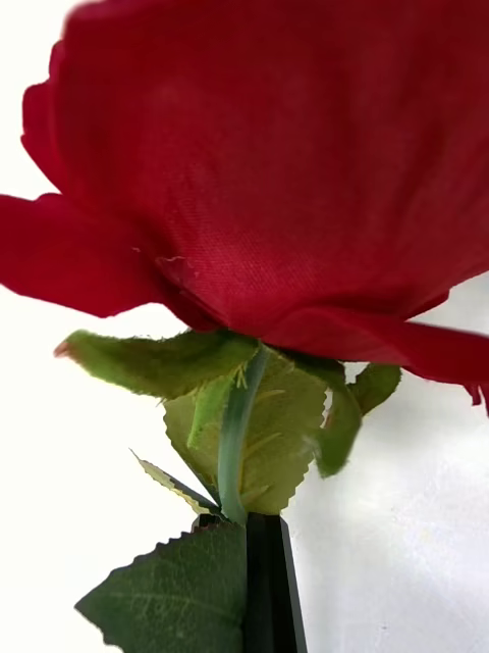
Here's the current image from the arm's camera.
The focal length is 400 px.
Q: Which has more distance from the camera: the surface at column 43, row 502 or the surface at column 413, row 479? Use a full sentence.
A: Of the surface at column 413, row 479 and the surface at column 43, row 502, the more remote from the camera is the surface at column 43, row 502.
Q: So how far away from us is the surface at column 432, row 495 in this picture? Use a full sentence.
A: The camera sees the surface at column 432, row 495 at a depth of 147 millimeters.
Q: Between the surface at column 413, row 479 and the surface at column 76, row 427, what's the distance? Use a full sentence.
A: The surface at column 413, row 479 and the surface at column 76, row 427 are 136 millimeters apart.
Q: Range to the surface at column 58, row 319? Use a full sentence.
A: The depth at the surface at column 58, row 319 is 167 millimeters.
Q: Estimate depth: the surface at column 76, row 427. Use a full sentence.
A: The camera sees the surface at column 76, row 427 at a depth of 169 millimeters.
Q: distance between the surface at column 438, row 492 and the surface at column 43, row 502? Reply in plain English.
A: Straight-line distance, the surface at column 438, row 492 to the surface at column 43, row 502: 163 millimeters.
